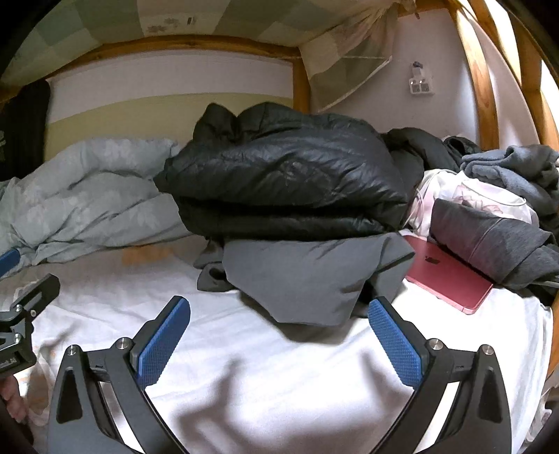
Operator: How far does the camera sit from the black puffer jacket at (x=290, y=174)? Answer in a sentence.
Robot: The black puffer jacket at (x=290, y=174) sits 19.6 cm from the camera.
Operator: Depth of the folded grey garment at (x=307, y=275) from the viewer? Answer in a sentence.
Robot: The picture puts the folded grey garment at (x=307, y=275) at a depth of 18.4 cm.
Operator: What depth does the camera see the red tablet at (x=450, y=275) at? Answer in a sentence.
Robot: In camera coordinates, the red tablet at (x=450, y=275) has a depth of 25.3 cm.
